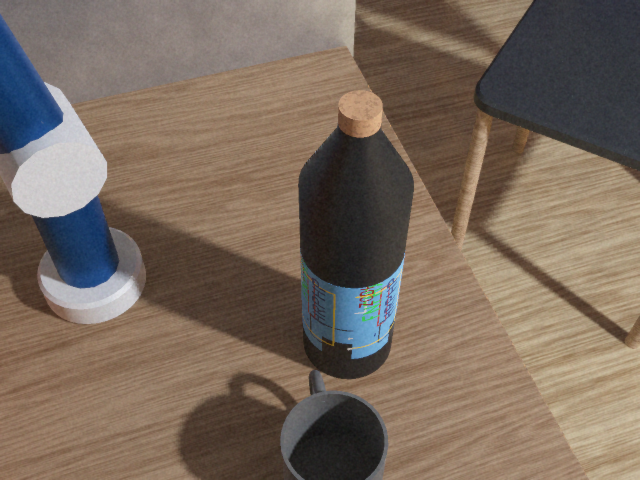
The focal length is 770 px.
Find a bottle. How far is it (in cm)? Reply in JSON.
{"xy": [353, 241], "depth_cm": 57.1}
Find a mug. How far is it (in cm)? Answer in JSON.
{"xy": [333, 437], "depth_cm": 70.2}
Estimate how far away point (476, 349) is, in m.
0.763
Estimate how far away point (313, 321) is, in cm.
68.7
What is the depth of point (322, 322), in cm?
67.6
